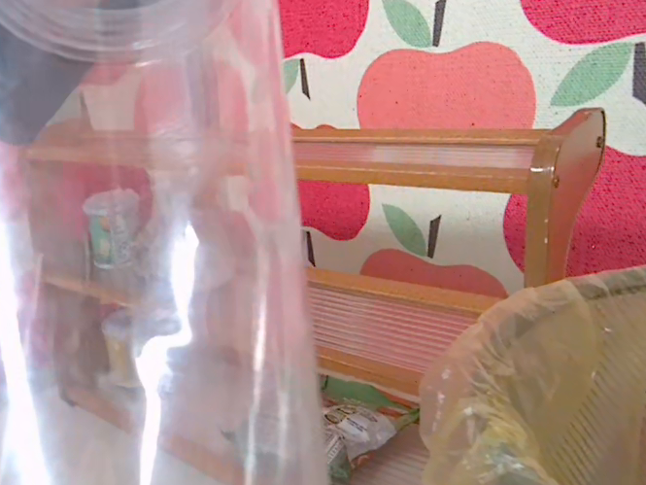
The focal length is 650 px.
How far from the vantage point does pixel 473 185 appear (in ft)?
1.364

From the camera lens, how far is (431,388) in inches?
10.06

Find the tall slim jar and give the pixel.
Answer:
[119,304]

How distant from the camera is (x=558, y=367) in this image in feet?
1.038

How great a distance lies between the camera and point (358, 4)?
0.764m
